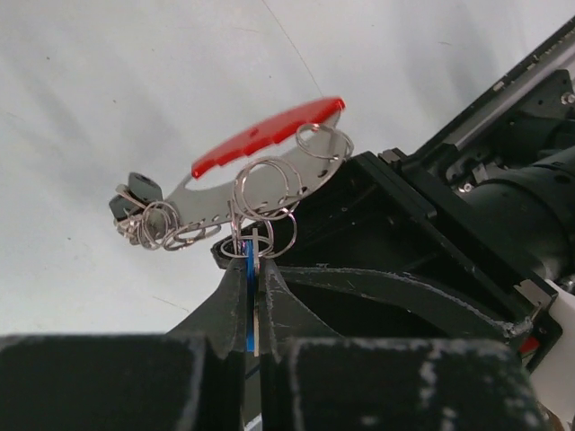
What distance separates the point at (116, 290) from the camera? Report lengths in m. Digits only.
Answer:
0.368
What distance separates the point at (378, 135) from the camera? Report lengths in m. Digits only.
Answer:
0.428
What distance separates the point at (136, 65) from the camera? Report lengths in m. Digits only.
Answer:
0.315
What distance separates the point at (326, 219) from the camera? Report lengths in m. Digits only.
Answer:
0.178
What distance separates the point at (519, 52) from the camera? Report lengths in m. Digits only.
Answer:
0.468
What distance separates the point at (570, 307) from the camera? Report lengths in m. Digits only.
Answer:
0.129
